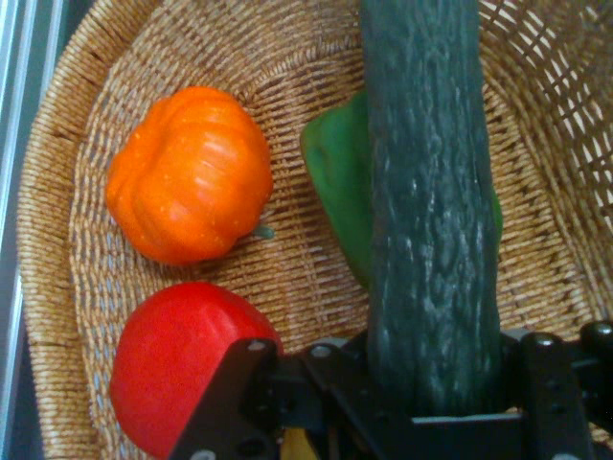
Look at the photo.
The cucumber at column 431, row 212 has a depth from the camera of 147 millimeters.
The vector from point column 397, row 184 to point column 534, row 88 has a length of 136 millimeters.
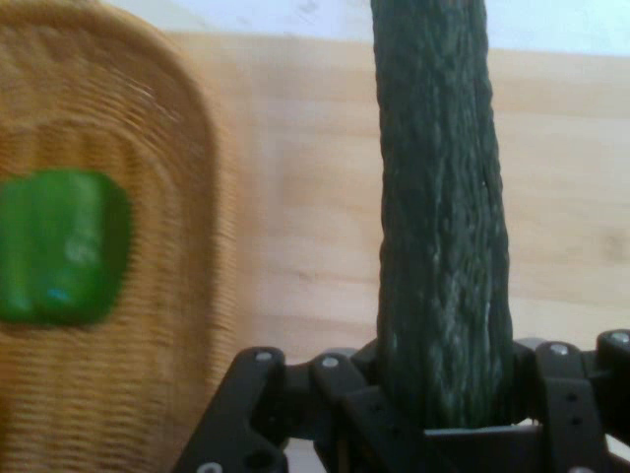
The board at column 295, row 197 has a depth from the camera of 364 millimeters.
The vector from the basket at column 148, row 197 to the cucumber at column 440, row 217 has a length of 253 millimeters.
